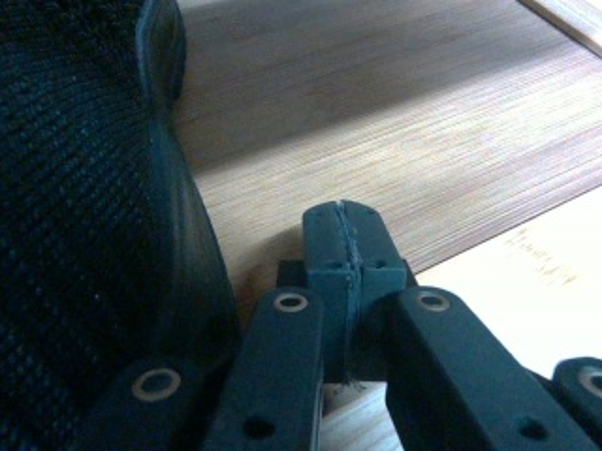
(1) In the actual world, the surface at 136,363 is how far from the surface at 516,247?
A. 186 millimetres B. 102 millimetres
Solution: B
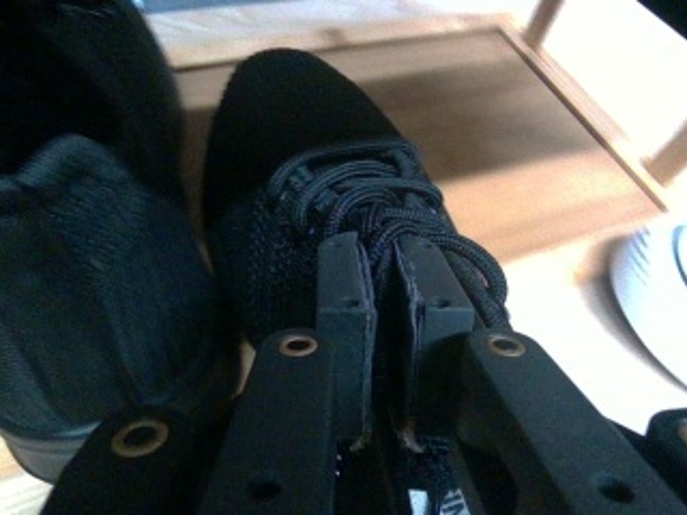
(2) In the actual world, the surface at 363,307 is how far from the bottom shelf at 475,119?
A. 257 millimetres B. 880 millimetres C. 476 millimetres
Solution: A
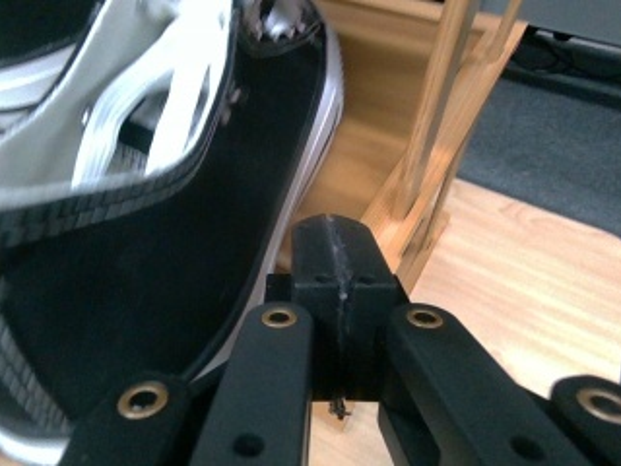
(3) In the actual world, the surface at 540,162 is how far from the surface at 521,332?
A. 526 millimetres B. 1147 millimetres
Solution: B
